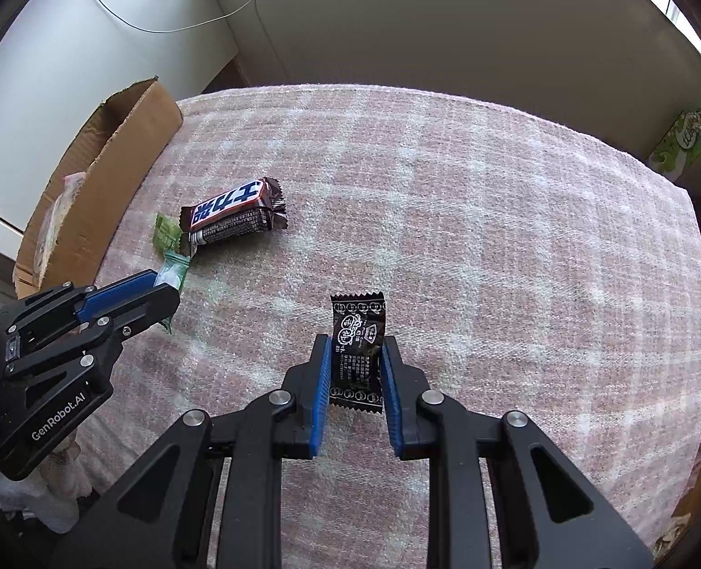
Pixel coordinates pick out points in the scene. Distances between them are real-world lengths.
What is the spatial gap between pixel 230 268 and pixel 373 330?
4.01 inches

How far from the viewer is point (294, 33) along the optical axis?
42.2 cm

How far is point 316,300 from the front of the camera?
0.501 ft

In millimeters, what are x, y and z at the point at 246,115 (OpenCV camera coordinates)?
(-94, -151, 208)

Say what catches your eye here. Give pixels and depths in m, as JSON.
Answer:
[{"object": "small black candy packet", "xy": [357, 345], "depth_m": 0.116}]

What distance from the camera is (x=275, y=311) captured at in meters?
0.15

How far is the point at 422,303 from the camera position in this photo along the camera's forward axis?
0.14 meters

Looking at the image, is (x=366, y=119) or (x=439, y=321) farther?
(x=366, y=119)

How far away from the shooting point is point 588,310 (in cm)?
12.6

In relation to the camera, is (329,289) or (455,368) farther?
(329,289)

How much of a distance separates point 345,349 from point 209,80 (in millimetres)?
684

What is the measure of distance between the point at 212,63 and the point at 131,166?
488 millimetres

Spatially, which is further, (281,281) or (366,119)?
(366,119)

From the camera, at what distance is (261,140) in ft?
0.64

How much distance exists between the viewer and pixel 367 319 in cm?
11.8

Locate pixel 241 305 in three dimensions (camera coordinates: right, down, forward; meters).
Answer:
(-0.064, 0.012, 0.158)

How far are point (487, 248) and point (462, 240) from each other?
15 mm

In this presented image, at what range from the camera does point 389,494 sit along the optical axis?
116mm
